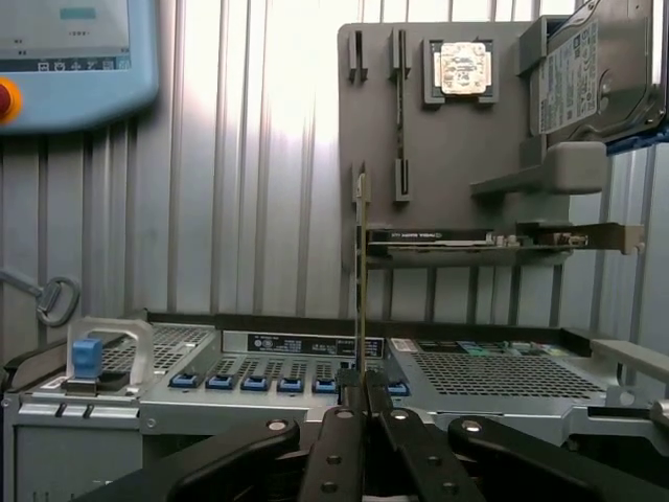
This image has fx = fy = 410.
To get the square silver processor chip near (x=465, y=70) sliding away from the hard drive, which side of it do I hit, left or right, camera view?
right
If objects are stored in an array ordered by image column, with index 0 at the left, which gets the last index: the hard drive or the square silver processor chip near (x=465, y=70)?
the hard drive
